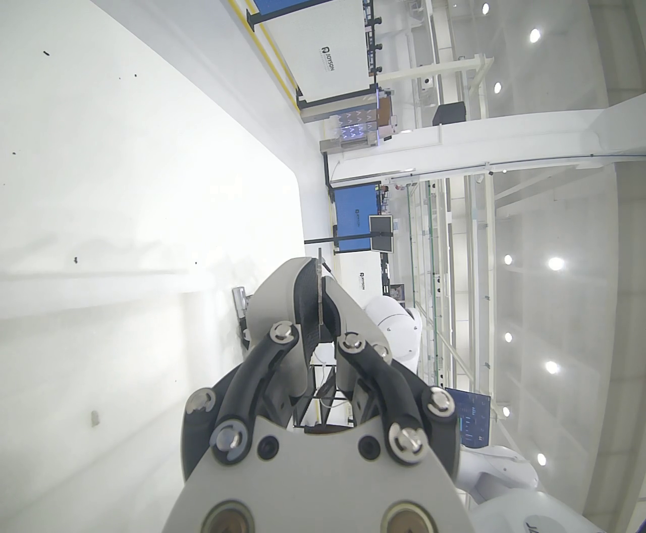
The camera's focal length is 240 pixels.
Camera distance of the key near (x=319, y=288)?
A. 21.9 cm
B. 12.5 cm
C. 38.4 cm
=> B. 12.5 cm
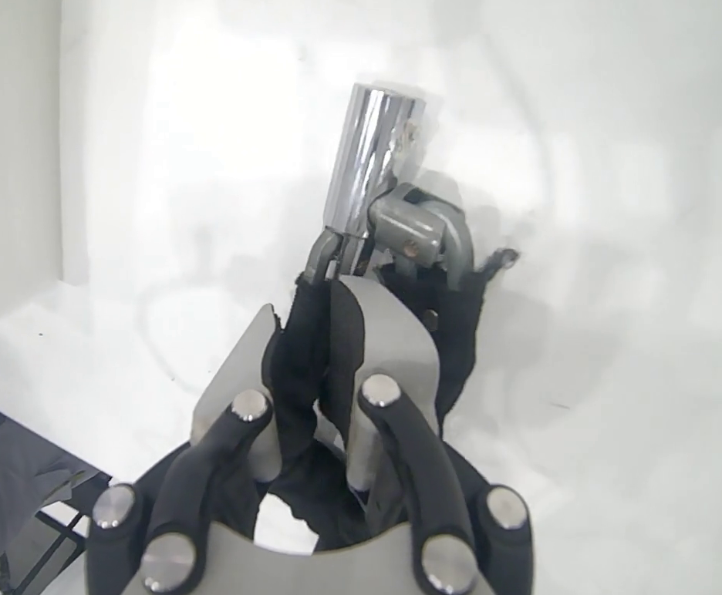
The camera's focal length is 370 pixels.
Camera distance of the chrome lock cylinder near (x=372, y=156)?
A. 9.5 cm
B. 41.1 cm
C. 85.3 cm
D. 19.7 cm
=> A. 9.5 cm
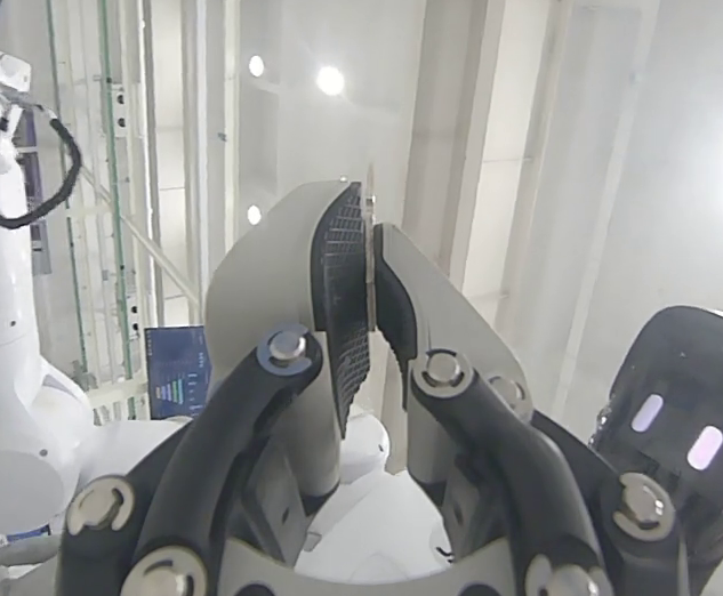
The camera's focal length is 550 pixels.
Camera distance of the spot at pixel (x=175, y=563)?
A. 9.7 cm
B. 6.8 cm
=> B. 6.8 cm
